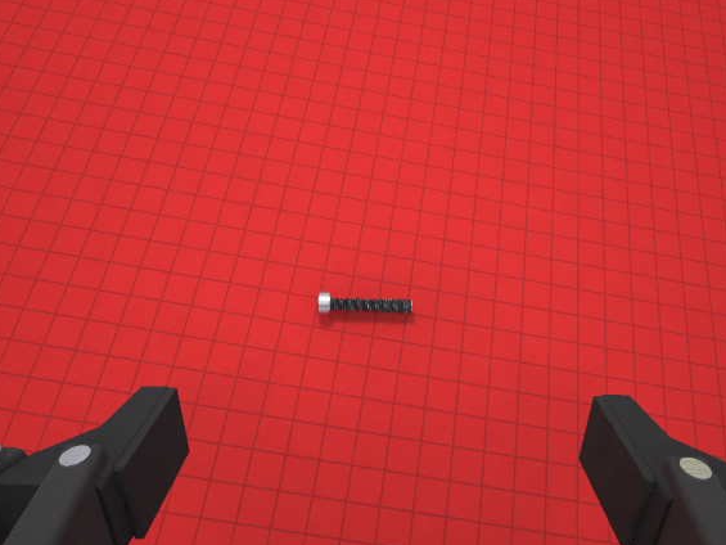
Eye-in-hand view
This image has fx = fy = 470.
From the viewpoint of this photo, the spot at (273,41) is 234 mm away.
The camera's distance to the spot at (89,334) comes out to 178 mm.
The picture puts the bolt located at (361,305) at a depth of 181 mm.
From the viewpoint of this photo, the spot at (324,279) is 191 mm away.
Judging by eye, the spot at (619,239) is 206 mm from the camera.
